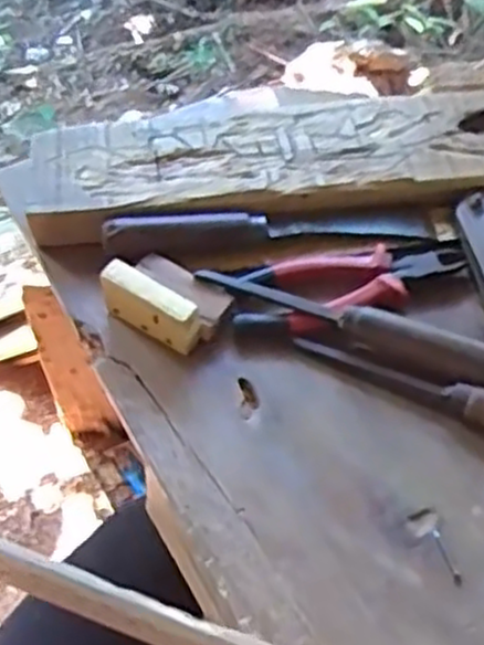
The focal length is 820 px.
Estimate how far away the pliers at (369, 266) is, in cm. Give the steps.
Edges: (235, 315), (466, 266)
Physical size parallel to the image plane: about 18.3 cm
Size in pixels = sqrt((466 - 235)^2 + (315 - 266)^2) = 236 px
Depth = focal length * physical size / size in pixels = 820 * 18.3 / 236 = 63.6 cm
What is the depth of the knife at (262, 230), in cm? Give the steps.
Edges: (101, 240), (427, 219)
Physical size parallel to the image plane: about 26.2 cm
Size in pixels = sqrt((427 - 101)^2 + (240 - 219)^2) = 327 px
Depth = focal length * physical size / size in pixels = 820 * 26.2 / 327 = 65.7 cm
